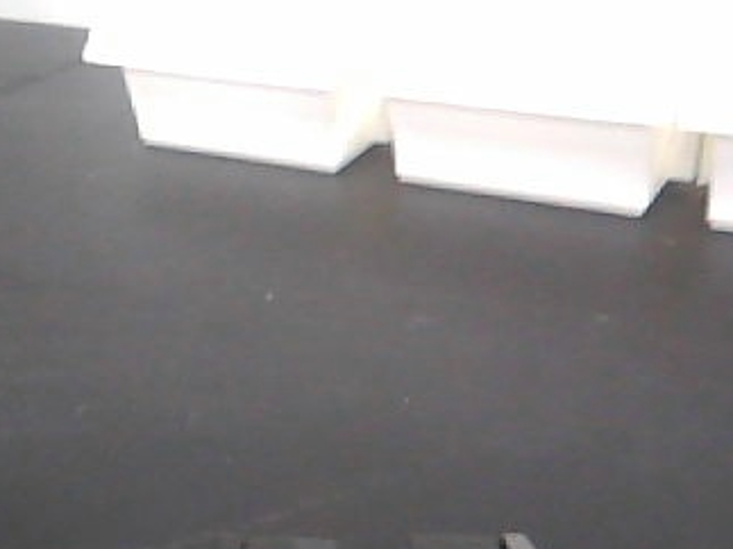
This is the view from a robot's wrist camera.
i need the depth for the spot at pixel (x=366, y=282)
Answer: In camera coordinates, the spot at pixel (x=366, y=282) has a depth of 48.3 centimeters.
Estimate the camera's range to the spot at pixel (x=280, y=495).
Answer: From the lens, the spot at pixel (x=280, y=495) is about 35.6 centimeters away.
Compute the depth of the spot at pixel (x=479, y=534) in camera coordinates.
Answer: The distance from the camera to the spot at pixel (x=479, y=534) is 33.3 centimeters.
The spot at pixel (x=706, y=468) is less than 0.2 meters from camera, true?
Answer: no
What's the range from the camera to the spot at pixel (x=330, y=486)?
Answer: The camera sees the spot at pixel (x=330, y=486) at a depth of 35.9 centimeters.
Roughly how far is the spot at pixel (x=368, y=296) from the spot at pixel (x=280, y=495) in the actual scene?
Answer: The actual distance between the spot at pixel (x=368, y=296) and the spot at pixel (x=280, y=495) is close to 13.5 centimeters.
